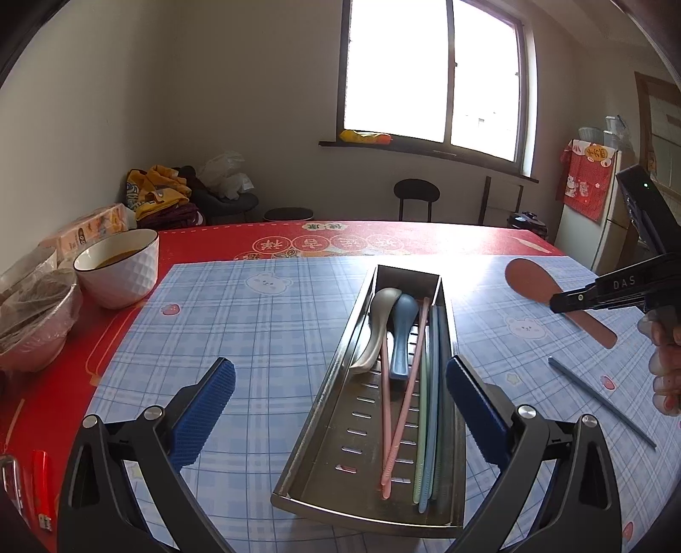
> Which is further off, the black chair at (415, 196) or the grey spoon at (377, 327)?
Looks like the black chair.
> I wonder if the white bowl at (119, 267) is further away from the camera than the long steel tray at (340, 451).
Yep.
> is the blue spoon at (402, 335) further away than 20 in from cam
Nope.
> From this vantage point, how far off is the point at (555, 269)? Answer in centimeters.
Its depth is about 45.1 cm.
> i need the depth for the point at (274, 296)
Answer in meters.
The point at (274, 296) sits about 0.320 m away.
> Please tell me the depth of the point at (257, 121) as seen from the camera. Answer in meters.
The depth is 1.025 m.
